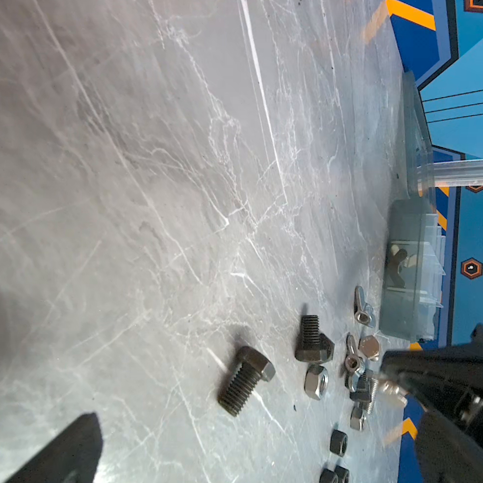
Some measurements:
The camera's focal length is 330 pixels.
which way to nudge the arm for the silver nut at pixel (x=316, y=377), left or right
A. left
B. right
B
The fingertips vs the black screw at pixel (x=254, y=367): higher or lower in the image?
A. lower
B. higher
A
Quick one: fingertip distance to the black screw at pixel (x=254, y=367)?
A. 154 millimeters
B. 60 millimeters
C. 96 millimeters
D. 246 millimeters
C
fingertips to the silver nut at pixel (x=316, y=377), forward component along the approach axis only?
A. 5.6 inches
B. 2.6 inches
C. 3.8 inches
A
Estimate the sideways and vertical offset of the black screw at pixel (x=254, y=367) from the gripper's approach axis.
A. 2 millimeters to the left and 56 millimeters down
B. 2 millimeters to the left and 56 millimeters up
A
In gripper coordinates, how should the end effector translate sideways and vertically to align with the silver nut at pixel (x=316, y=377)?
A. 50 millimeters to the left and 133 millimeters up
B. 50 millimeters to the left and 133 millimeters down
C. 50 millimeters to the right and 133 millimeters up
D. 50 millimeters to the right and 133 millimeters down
D
